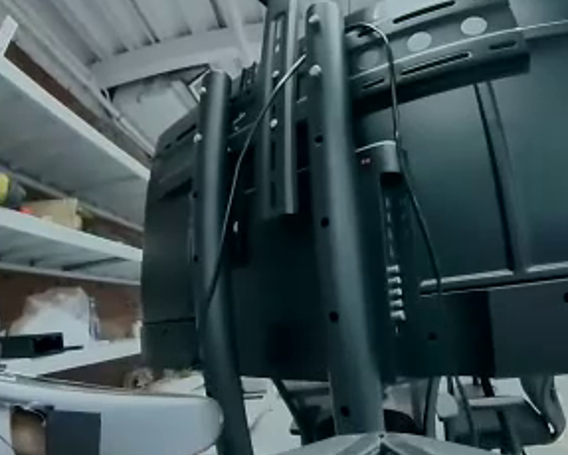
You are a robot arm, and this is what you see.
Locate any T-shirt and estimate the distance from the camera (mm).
I don't see any T-shirt in this image.
